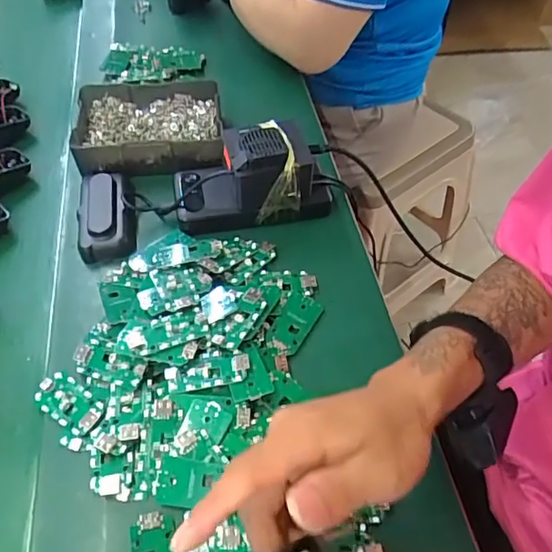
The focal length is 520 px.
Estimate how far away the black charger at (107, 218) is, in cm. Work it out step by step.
Edge pixels: (104, 172), (105, 262)
True size ≈ 9.0 cm
Size in the image = √((105 − 104)² + (262 − 172)²) = 90 px
Depth = focal length × true size ÷ size in the image = 520 × 9.0 ÷ 90 = 52.0 cm
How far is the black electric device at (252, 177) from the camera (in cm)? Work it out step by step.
Edge pixels: (176, 211), (329, 190)
True size ≈ 15.1 cm
Size in the image = √((329 − 176)² + (211 − 190)²) = 154 px
Depth = focal length × true size ÷ size in the image = 520 × 15.1 ÷ 154 = 51.0 cm
